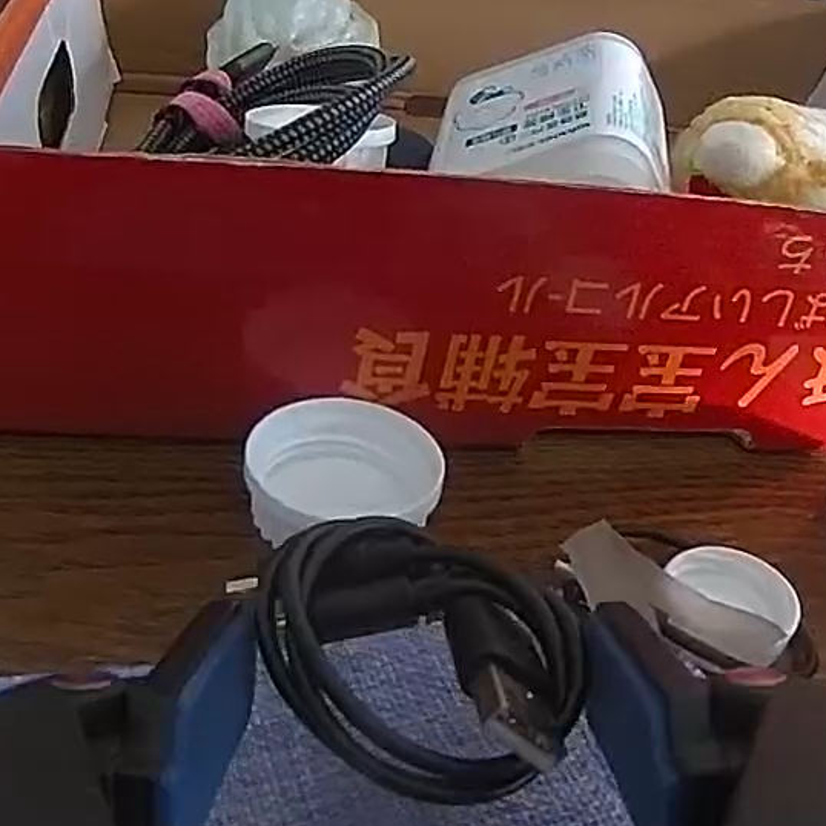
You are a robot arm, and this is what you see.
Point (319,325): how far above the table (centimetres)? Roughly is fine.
4

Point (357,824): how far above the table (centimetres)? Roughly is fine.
0

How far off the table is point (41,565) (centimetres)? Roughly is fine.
0

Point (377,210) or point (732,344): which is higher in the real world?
point (377,210)

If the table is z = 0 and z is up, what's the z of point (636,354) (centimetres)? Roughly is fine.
3

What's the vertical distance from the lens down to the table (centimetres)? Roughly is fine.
16

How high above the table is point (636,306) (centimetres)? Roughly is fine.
4

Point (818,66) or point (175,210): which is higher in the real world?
point (175,210)

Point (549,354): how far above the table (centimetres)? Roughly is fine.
3

